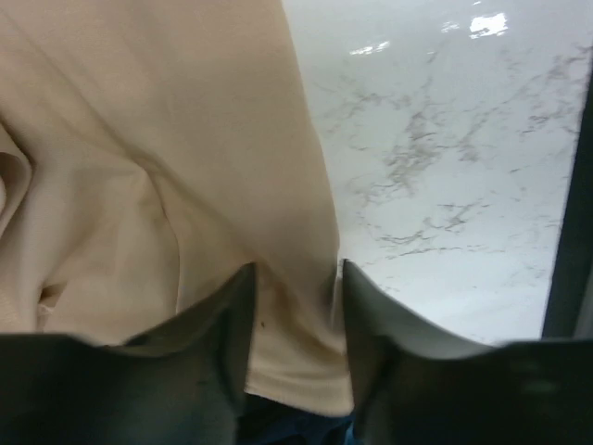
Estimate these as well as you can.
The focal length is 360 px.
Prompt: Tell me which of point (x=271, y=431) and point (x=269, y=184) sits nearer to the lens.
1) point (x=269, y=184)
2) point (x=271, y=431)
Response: 1

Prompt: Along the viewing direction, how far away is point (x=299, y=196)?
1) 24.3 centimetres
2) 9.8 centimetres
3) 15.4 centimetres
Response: 3

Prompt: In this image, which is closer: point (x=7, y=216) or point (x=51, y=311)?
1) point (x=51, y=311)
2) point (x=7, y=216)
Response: 2

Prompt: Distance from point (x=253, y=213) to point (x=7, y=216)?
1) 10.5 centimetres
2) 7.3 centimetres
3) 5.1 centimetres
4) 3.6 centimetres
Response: 1

